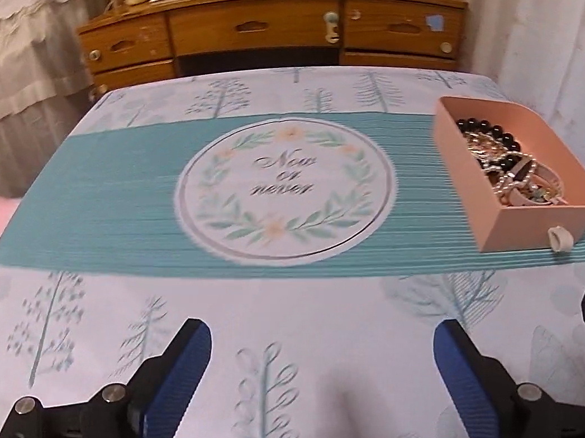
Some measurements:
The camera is 20.0 cm above the table.
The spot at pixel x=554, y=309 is 0.0 cm above the table.
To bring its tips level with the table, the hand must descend 8.0 cm.
